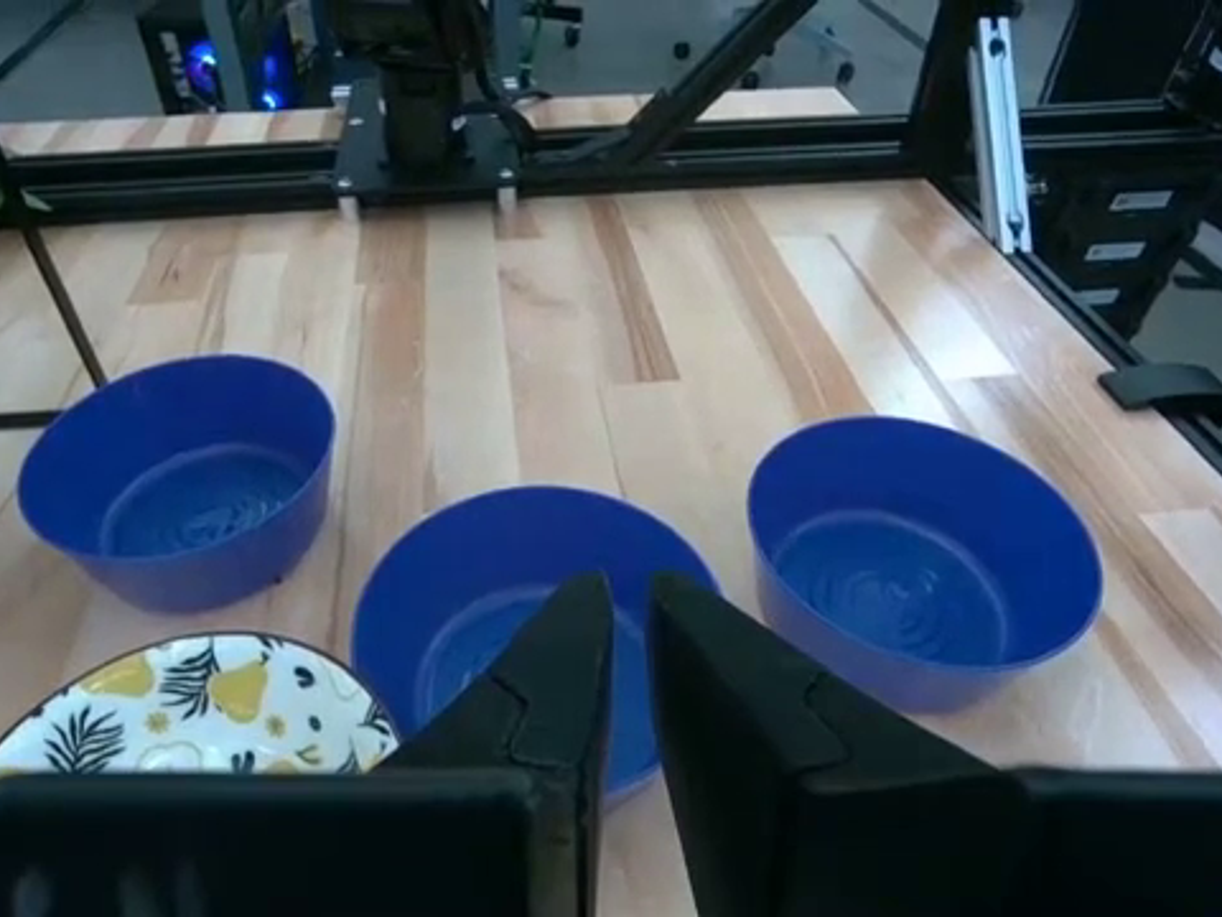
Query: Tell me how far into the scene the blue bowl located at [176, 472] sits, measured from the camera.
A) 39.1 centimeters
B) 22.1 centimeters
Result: A
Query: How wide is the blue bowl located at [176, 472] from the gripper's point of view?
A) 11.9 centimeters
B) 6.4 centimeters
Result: A
